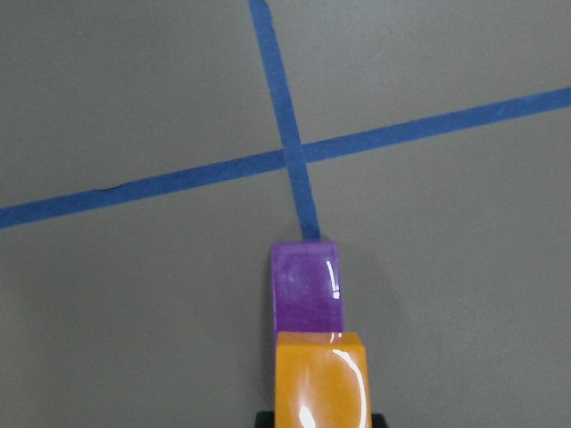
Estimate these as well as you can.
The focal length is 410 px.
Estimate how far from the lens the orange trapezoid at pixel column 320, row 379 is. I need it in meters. 0.146m.
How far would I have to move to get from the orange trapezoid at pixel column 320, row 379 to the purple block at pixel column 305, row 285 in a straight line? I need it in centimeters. 5.0cm.
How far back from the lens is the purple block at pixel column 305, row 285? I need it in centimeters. 18.9cm.
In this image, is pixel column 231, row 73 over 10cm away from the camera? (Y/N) Y.
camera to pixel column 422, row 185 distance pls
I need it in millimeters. 215mm.
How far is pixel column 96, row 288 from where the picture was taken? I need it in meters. 0.214m.
